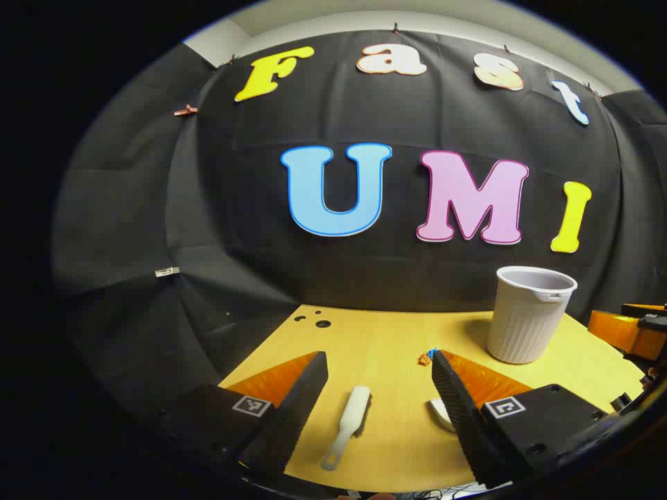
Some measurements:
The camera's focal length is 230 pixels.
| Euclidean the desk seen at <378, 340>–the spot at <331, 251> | 12.9 inches |
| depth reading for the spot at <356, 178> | 22.2 inches |
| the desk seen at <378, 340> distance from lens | 22.5 inches |
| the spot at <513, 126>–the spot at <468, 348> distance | 29.3 inches |
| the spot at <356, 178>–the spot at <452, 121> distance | 13.1 inches |
